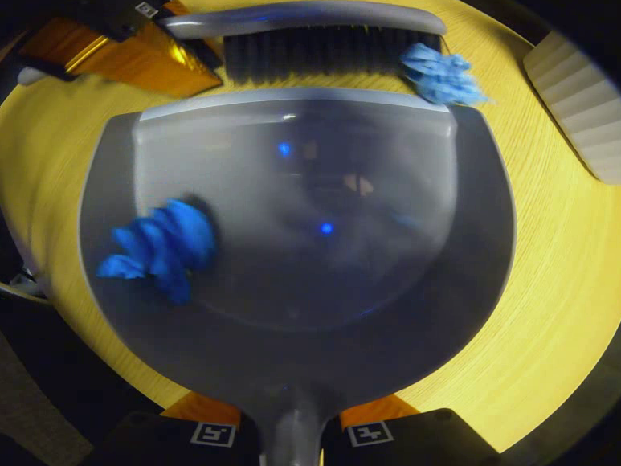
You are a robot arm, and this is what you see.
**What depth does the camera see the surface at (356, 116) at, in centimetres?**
The surface at (356, 116) has a depth from the camera of 14.0 centimetres.

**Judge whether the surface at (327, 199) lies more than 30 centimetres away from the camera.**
No

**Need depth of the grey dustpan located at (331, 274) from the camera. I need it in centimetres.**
The depth of the grey dustpan located at (331, 274) is 14.3 centimetres.

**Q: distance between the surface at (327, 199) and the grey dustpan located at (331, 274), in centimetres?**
Taking depth into account, the surface at (327, 199) and the grey dustpan located at (331, 274) are 4.8 centimetres apart.

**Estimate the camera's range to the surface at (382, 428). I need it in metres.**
The z-distance from the camera to the surface at (382, 428) is 0.057 metres.

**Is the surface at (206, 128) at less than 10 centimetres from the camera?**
No

